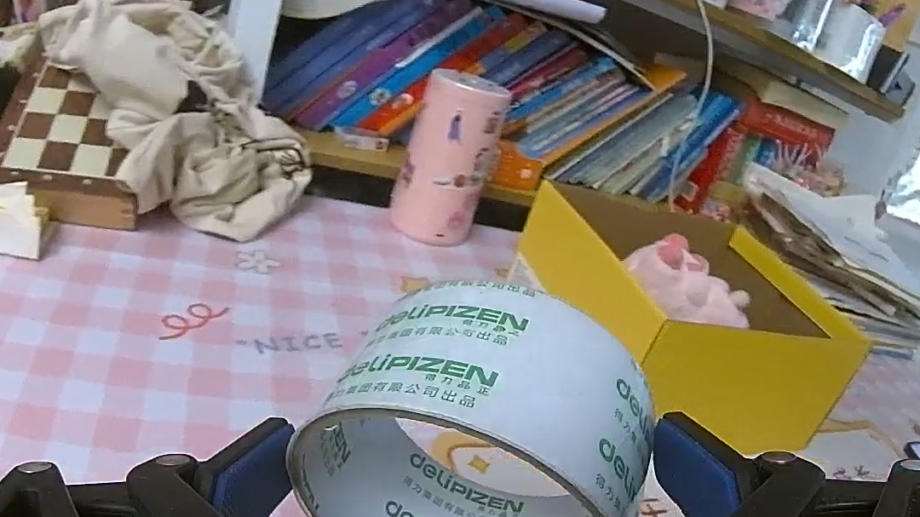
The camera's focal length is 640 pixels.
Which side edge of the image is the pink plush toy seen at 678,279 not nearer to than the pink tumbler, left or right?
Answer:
left
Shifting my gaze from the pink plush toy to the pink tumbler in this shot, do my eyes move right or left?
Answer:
left
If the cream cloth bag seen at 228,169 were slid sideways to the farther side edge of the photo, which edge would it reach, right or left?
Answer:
right
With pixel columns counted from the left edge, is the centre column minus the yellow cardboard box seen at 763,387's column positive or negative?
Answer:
negative
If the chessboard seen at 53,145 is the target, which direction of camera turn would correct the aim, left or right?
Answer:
left
